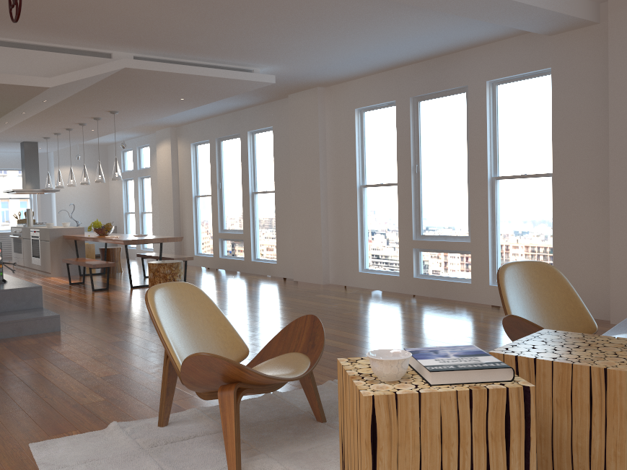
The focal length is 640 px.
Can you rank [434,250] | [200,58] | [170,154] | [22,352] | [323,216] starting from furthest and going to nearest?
[170,154]
[323,216]
[434,250]
[200,58]
[22,352]

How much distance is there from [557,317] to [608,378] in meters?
1.53

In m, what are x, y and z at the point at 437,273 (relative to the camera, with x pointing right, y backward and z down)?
(1.43, -7.45, 0.44)

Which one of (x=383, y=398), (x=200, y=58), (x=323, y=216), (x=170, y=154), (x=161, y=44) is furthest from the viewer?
(x=170, y=154)

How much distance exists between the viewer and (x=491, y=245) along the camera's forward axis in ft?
22.3

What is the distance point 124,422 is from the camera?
3.26 m

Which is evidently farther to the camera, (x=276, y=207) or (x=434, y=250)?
(x=276, y=207)

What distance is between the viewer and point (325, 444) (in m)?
2.93

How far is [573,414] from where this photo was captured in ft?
7.56

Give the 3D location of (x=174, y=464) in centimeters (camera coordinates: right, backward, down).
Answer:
(-60, -274, 99)

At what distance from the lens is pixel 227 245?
37.1 feet

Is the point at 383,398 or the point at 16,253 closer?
the point at 383,398

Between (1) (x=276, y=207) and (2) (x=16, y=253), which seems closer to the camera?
(1) (x=276, y=207)

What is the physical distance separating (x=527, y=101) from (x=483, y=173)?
2.76ft

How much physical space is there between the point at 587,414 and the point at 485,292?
183 inches

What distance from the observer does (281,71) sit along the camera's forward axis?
7.65 metres

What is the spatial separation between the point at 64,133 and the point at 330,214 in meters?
5.69

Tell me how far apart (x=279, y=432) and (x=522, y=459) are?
4.50 feet

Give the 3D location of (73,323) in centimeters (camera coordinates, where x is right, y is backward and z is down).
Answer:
(-237, -625, 88)

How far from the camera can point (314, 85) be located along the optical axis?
8.61 metres

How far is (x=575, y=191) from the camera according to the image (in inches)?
235

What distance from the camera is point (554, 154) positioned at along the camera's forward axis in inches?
241

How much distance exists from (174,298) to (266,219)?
281 inches
